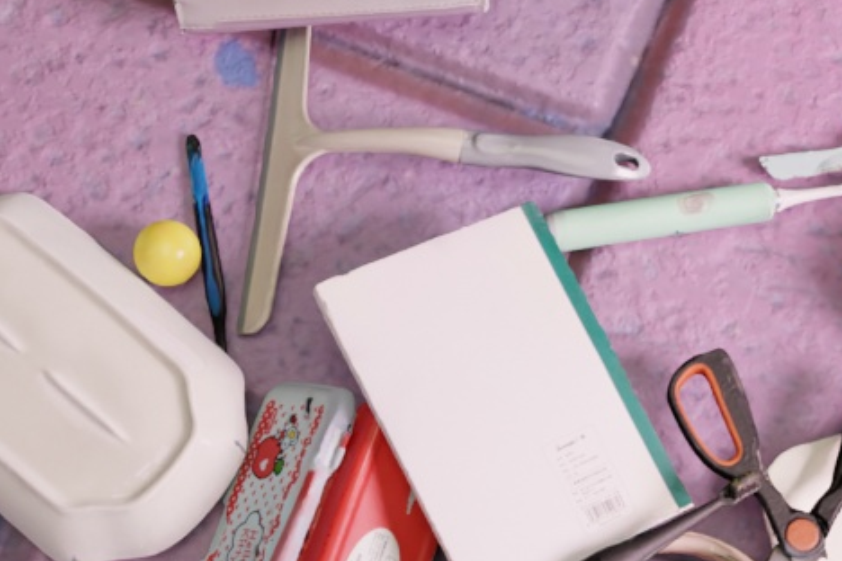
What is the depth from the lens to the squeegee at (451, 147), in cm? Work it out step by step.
Opposite edges: (237, 328), (648, 165)
True size across the view ≈ 27.2 cm
Size in the image = √((648 - 237)² + (328 - 165)²) = 442 px
Focal length ≈ 1650 px
Distance = focal length · true size / size in the image = 1650 · 27.2 / 442 = 101.5 cm
